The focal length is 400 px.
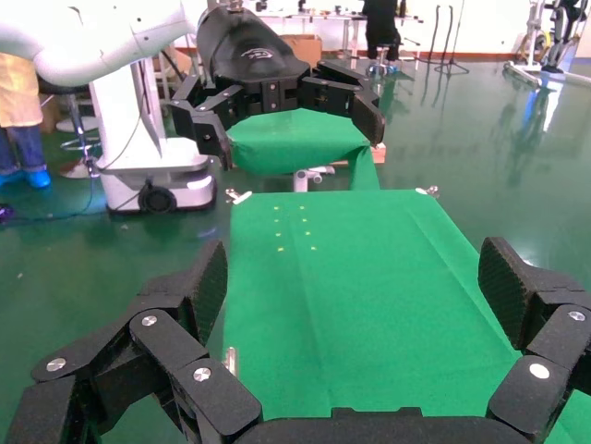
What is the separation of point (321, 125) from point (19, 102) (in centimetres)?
152.6

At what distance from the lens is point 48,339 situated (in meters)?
1.40

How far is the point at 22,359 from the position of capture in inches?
52.71

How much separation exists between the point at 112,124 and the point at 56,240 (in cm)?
57.3

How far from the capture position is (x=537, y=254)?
183.8cm

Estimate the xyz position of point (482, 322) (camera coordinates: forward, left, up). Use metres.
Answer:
(0.706, -0.342, -0.183)

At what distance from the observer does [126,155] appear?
1.93 m

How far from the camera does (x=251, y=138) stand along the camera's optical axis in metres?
1.49

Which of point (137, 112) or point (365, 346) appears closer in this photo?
point (365, 346)

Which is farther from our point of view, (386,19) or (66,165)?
(386,19)

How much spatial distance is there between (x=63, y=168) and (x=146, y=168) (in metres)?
0.90

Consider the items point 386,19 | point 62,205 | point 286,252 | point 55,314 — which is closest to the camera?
point 286,252

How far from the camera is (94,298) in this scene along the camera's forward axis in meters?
1.55

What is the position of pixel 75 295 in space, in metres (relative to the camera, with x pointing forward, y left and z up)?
(1.573, 0.822, -0.276)

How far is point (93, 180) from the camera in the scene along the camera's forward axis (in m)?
2.36

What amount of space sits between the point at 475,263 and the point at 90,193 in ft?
6.68

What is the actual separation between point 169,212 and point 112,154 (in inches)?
14.28

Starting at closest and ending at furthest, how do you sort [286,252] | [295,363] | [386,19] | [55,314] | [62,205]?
1. [295,363]
2. [286,252]
3. [55,314]
4. [62,205]
5. [386,19]

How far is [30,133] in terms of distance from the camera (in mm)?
2131

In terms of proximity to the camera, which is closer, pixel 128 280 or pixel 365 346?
pixel 365 346

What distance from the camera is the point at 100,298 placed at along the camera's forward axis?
1554 millimetres

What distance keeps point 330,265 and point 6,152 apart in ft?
6.99

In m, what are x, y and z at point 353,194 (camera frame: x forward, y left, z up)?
(1.137, -0.166, 0.077)
